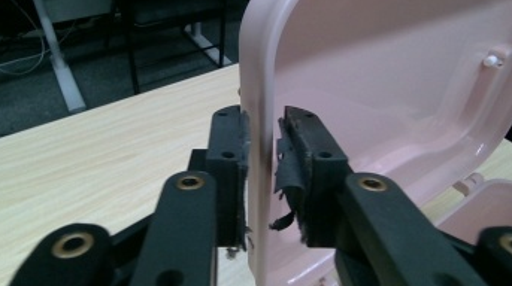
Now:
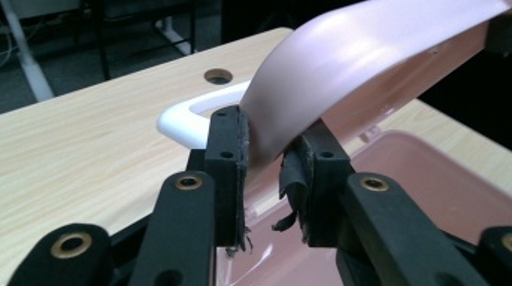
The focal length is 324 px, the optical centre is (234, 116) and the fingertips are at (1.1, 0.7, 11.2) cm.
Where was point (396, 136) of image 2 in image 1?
[500, 187]
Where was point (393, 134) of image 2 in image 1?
[500, 185]
